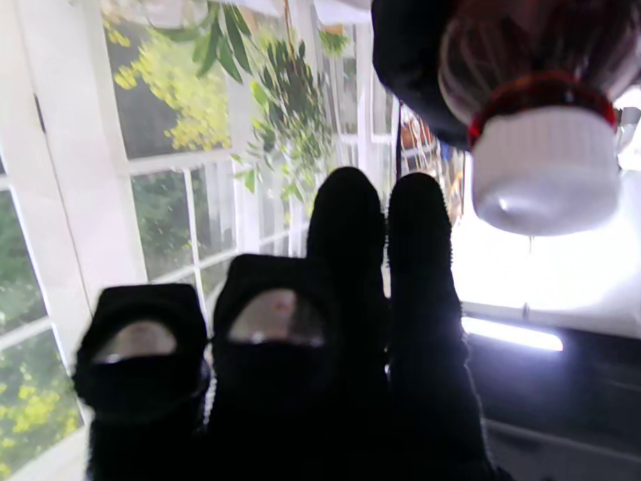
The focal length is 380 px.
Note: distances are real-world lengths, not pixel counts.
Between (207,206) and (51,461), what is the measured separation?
0.409 metres

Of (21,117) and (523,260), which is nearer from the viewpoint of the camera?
(21,117)

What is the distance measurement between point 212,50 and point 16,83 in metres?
0.279

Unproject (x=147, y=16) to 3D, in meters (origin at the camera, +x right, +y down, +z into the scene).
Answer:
(-0.224, -0.289, 0.479)

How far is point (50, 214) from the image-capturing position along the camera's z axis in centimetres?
42.9

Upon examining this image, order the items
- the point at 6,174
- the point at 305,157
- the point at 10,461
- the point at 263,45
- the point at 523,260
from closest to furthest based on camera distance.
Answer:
the point at 6,174, the point at 10,461, the point at 263,45, the point at 305,157, the point at 523,260

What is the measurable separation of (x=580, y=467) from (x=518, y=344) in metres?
0.721

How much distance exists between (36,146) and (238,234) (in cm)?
35.0

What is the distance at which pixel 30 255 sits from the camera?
42.0cm

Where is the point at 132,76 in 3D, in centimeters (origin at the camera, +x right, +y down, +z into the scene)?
(-24.1, -21.0, 47.7)

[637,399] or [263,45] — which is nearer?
[263,45]

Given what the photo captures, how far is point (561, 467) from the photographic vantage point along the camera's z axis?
1991 millimetres

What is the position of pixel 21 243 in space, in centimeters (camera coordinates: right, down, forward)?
(-33.1, 0.4, 41.0)

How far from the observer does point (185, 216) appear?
0.592m

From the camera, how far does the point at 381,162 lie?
4.261 feet

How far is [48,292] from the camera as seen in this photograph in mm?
445

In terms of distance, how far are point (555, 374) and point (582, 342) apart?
314 millimetres

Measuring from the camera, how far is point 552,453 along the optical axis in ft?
6.709

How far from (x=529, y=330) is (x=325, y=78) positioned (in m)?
2.159

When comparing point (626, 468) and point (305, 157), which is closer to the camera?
point (305, 157)

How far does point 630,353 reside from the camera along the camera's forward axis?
91.70 inches

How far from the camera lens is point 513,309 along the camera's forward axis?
283.5cm

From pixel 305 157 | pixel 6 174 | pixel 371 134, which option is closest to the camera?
pixel 6 174
